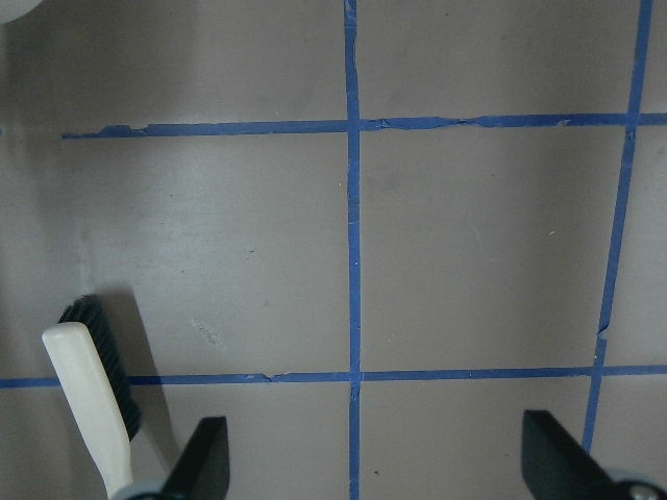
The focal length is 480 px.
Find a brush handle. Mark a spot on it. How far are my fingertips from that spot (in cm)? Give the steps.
Where the fingertips would meet: at (371, 424), depth ≈ 16.0 cm
Brush handle: at (73, 353), depth ≈ 40.7 cm
Forward = object depth − fingertip depth = 40.7 − 16.0 = 24.7 cm
Right of the fingertips ≈ -23.3 cm
Down from the fingertips ≈ 3.0 cm
Straight-line distance = √(forward² + right² + down²) = √(24.7² + (-23.3)² + 3.0²) = 34.1 cm
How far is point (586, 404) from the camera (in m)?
0.49
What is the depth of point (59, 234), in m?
0.44
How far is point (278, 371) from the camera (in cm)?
47.7
